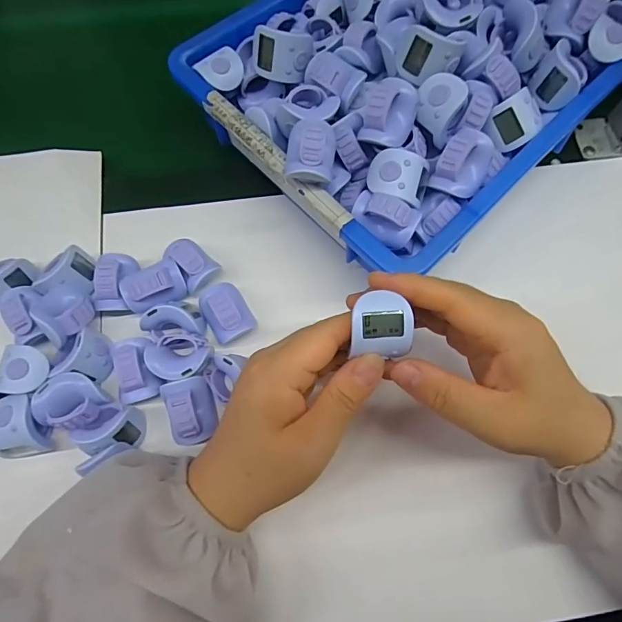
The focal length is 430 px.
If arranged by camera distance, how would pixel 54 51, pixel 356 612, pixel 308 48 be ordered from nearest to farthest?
1. pixel 356 612
2. pixel 308 48
3. pixel 54 51

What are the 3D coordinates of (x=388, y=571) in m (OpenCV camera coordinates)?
(0.047, 0.158, 0.260)

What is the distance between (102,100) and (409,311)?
59.45 inches

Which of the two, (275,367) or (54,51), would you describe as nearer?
(275,367)

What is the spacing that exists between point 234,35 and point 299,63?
6.8 centimetres

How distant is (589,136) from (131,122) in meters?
1.447

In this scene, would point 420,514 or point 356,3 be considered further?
point 356,3

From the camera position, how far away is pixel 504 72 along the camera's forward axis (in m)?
0.272

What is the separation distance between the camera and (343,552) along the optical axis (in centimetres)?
26.6

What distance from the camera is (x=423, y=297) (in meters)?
0.210

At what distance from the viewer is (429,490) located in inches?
10.78

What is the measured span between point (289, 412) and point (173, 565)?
0.087 metres

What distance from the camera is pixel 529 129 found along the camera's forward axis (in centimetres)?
28.1

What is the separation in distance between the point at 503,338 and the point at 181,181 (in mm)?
1586

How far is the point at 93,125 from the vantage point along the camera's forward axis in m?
1.384

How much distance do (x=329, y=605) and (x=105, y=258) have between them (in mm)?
266

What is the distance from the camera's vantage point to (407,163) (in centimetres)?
26.8

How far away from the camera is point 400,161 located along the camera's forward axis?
26.7 centimetres

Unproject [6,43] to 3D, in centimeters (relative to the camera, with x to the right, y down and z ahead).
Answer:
(-80.8, -71.1, 113.8)

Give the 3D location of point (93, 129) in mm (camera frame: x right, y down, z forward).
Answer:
(-706, -590, 1390)

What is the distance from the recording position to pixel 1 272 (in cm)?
29.1

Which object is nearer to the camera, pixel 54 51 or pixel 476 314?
pixel 476 314

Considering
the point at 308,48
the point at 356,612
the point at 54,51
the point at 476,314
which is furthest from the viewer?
the point at 54,51
